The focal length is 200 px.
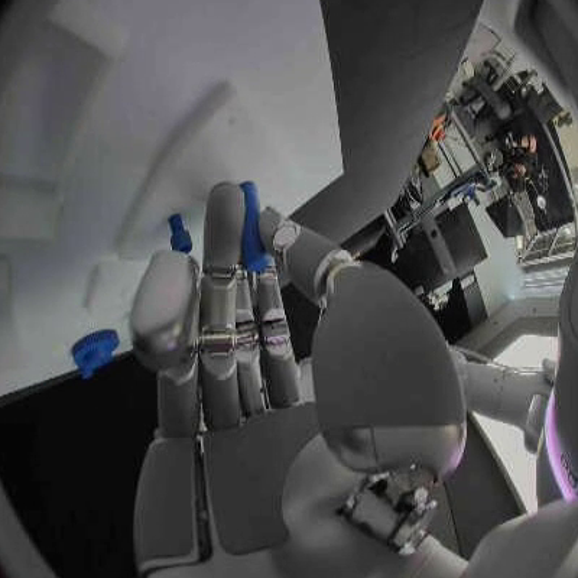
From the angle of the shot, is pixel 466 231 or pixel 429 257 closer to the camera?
pixel 466 231

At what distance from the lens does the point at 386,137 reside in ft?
0.563

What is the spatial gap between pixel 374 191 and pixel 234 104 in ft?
1.018

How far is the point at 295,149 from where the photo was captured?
0.126 m

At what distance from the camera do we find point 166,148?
0.072 meters

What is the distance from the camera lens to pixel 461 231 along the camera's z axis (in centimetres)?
73.2

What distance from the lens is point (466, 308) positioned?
2238mm

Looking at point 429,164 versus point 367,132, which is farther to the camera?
point 429,164

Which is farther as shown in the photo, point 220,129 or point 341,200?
point 341,200

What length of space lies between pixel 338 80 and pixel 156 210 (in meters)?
0.127

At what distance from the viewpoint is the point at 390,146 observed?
19.3cm

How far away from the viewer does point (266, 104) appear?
8.4cm

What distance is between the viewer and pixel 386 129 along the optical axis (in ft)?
0.517

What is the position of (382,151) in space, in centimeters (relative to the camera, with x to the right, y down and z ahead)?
(11.1, -13.4, 19.5)

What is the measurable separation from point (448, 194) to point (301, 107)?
43.21 inches

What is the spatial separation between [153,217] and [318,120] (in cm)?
11.6

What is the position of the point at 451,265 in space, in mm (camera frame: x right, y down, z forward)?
(857, -105, 804)

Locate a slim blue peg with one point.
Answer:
(249,226)
